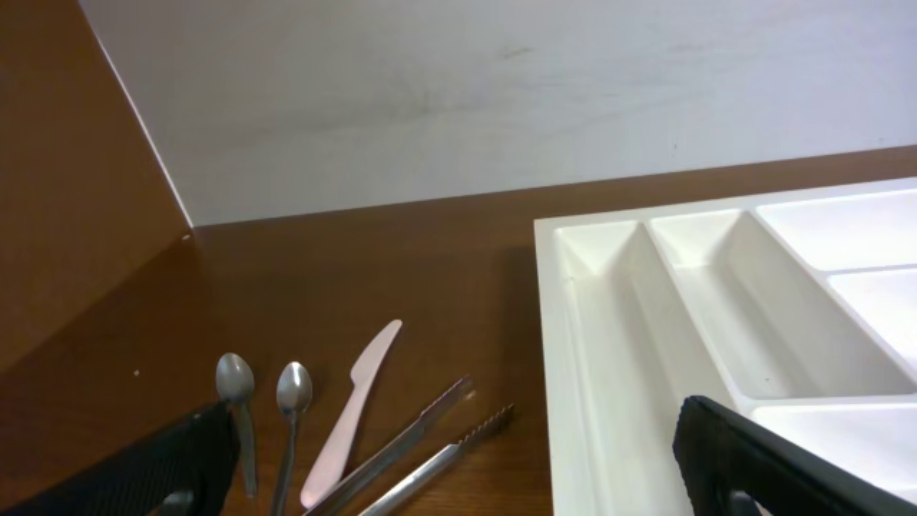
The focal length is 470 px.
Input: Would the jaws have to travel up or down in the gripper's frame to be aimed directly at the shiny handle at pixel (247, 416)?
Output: down
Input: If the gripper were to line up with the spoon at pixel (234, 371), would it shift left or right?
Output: left
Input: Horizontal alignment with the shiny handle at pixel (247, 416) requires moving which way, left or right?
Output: left
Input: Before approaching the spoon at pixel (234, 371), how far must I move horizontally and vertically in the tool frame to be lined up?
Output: left: 177 mm, then down: 167 mm
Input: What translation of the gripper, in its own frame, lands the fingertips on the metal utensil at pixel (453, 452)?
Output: left: 4 mm, then down: 157 mm, then forward: 131 mm
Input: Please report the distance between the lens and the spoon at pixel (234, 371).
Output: 363 mm
